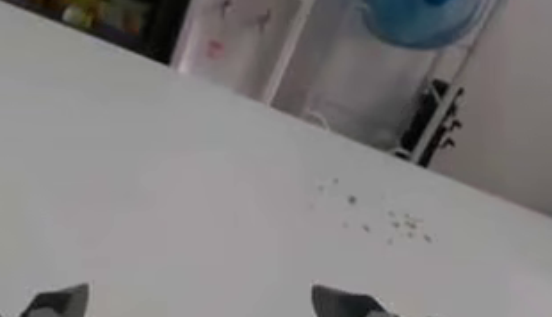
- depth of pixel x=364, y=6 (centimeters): 159.1
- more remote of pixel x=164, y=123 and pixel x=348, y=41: pixel x=348, y=41
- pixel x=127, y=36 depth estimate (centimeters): 177.6
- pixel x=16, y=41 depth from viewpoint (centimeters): 54.7
